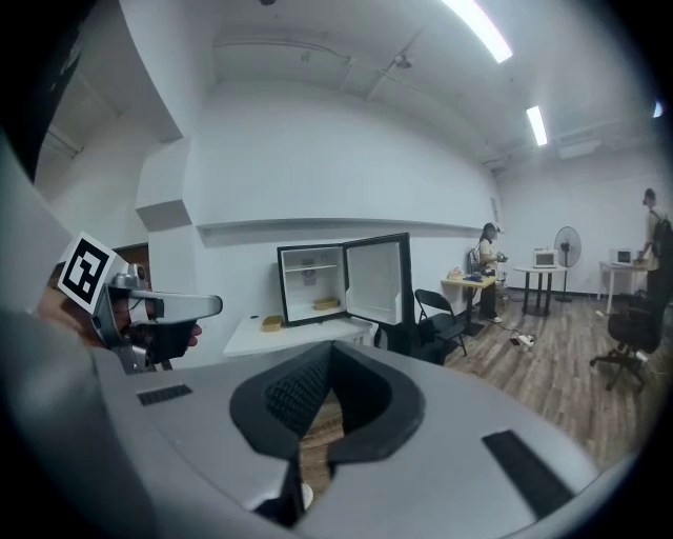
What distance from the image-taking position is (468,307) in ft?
6.16

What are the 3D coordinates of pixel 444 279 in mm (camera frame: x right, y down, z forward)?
(1479, 207, 1908)

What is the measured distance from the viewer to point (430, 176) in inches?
68.94

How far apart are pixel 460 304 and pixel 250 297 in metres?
2.87

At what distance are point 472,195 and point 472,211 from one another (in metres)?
0.34

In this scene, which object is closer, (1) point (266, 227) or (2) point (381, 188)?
(1) point (266, 227)

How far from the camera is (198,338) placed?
88.1 centimetres

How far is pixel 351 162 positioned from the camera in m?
1.33

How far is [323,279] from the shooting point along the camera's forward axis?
3.876 ft

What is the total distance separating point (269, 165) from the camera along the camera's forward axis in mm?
1072

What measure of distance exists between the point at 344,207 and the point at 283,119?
1005 mm

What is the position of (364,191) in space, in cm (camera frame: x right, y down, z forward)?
(26.7, -67.4, 137.5)

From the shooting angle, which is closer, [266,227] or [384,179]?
[266,227]

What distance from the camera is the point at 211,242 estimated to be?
1061 millimetres

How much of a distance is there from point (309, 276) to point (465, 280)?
6.355ft

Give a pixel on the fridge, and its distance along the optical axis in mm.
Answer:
[304,278], 1128 mm

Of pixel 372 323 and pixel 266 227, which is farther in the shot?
pixel 266 227

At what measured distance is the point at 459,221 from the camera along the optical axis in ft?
6.48
